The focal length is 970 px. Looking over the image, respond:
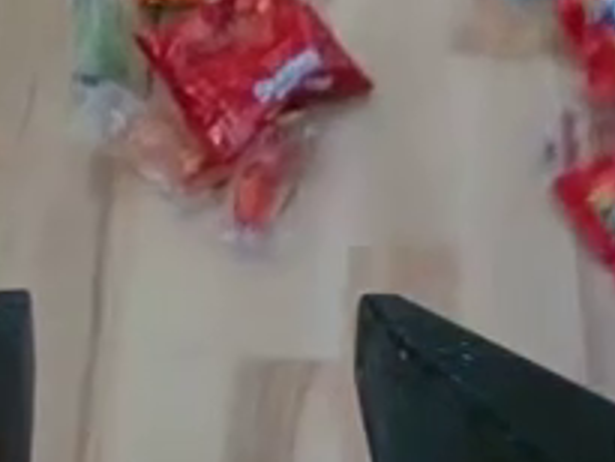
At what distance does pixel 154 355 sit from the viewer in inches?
15.28

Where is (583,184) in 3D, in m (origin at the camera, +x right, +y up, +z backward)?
(0.105, 0.019, -0.409)

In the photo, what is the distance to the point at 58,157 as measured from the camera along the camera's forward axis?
421 millimetres

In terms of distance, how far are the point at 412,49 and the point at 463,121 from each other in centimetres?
4.1

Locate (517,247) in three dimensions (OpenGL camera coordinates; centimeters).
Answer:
(8.0, -0.6, -40.8)

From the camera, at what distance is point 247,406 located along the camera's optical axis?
0.381 metres

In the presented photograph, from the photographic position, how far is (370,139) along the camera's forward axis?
1.398 ft

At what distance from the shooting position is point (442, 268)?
1.326 feet

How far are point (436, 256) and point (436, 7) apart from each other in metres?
0.120

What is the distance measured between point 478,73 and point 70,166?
18.2 cm

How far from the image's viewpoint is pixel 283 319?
39.5 centimetres

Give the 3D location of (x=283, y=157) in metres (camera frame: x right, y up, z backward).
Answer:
(-0.011, 0.031, -0.407)

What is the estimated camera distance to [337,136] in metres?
0.427

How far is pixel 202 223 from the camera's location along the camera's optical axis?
0.410 m

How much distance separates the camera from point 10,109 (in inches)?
16.98
